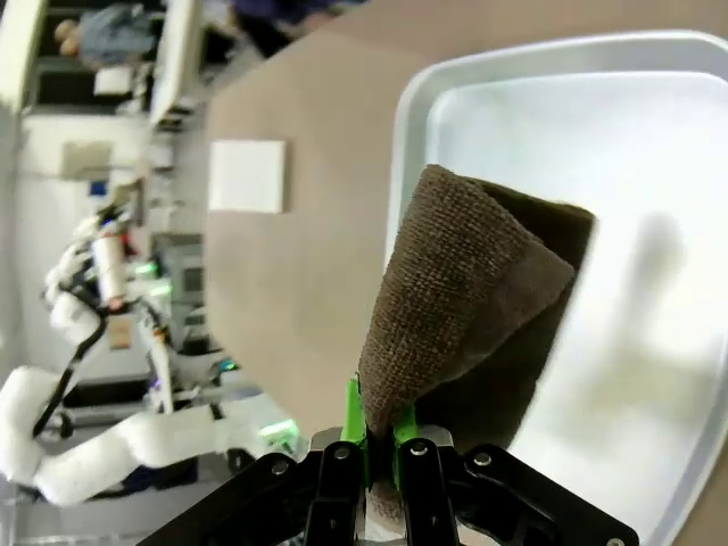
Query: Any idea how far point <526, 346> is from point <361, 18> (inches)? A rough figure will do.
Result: 18 in.
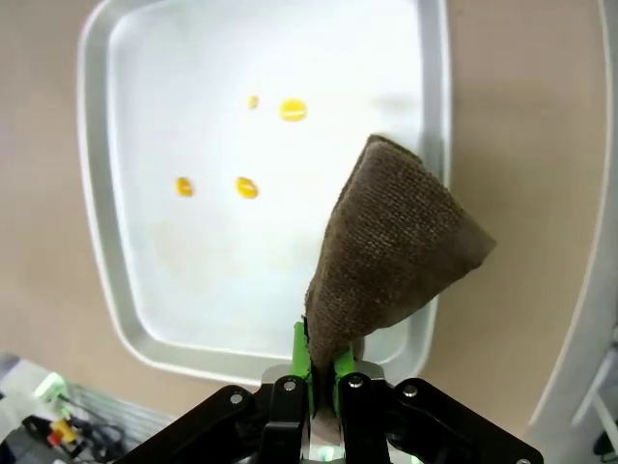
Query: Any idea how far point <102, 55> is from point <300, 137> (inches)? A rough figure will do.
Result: 8 in.
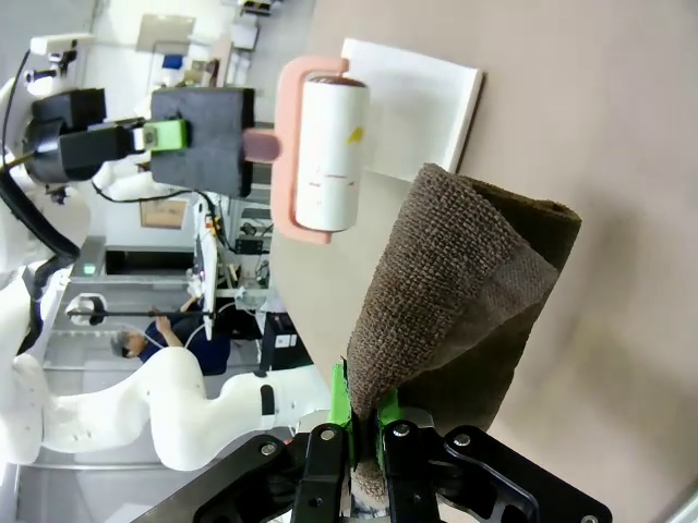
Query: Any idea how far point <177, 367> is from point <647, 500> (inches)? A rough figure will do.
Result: 29 in.
